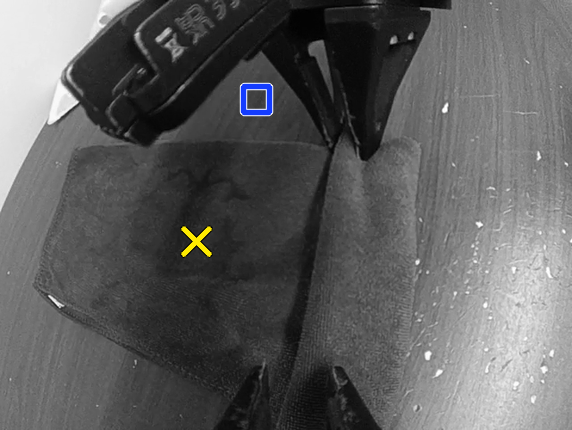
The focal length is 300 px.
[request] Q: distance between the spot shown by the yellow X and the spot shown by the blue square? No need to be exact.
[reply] approx 0.11 meters
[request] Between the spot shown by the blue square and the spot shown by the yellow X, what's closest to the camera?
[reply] The spot shown by the yellow X is the nearer one.
